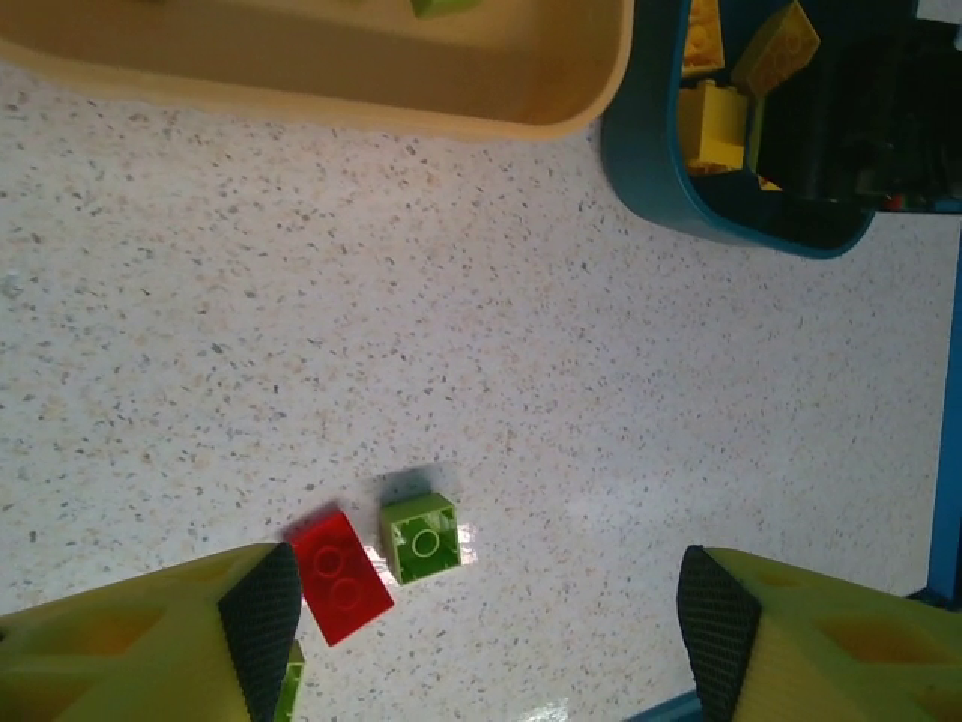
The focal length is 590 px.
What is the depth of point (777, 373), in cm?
40.4
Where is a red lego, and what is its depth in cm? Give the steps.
Location: (343, 554)
Edges: (307, 526), (361, 624)
Size in pixels = sqrt((361 - 307)^2 + (624 - 526)^2) = 112 px
True size ≈ 4.9 cm
Depth = focal length * true size / size in pixels = 590 * 4.9 / 112 = 25.8 cm
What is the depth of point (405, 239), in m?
0.274
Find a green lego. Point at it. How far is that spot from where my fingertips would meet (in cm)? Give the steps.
Where the fingertips would meet: pixel (488, 575), depth ≈ 9.3 cm
Green lego: pixel (423, 537), depth ≈ 27.2 cm
Ahead = object depth - fingertip depth = 27.2 - 9.3 = 17.9 cm
Right of the fingertips ≈ -2.8 cm
Down from the fingertips ≈ 4.8 cm
Straight-line distance = sqrt(ahead^2 + right^2 + down^2) = sqrt(17.9^2 + (-2.8)^2 + 4.8^2) = 18.7 cm
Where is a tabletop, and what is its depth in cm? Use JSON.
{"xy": [451, 331], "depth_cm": 29.0}
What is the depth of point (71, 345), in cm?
22.0
